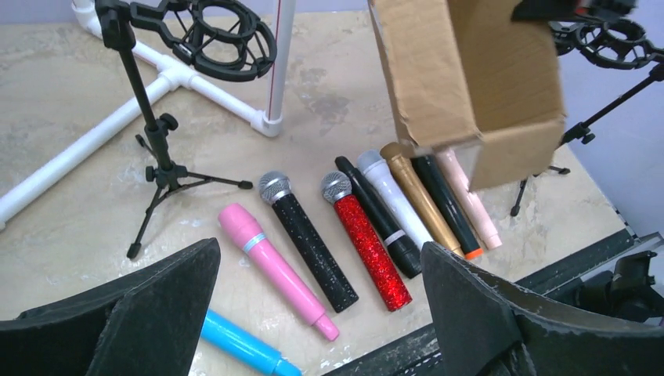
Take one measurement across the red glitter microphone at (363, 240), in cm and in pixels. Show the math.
True size ≈ 23.1 cm
Opposite edges: (328, 173), (399, 308)
Size in pixels = √((399 - 328)² + (308 - 173)²) = 153 px
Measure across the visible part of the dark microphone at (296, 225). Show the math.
True size ≈ 22.8 cm
Opposite edges: (266, 173), (346, 308)
Size in pixels = √((346 - 266)² + (308 - 173)²) = 157 px
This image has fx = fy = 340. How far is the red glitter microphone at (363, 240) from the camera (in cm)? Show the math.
Distance = focal length · true size / size in pixels = 340 · 23.1 / 153 = 51.3 cm
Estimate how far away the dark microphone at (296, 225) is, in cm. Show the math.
Distance = focal length · true size / size in pixels = 340 · 22.8 / 157 = 49.4 cm
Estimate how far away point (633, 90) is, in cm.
50.0
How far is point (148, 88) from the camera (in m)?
0.553
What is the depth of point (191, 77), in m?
0.580
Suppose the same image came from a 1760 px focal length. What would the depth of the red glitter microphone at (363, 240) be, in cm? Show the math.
Distance = focal length · true size / size in pixels = 1760 · 23.1 / 153 = 265.7 cm
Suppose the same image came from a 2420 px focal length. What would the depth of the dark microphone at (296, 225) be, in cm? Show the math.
Distance = focal length · true size / size in pixels = 2420 · 22.8 / 157 = 351.4 cm
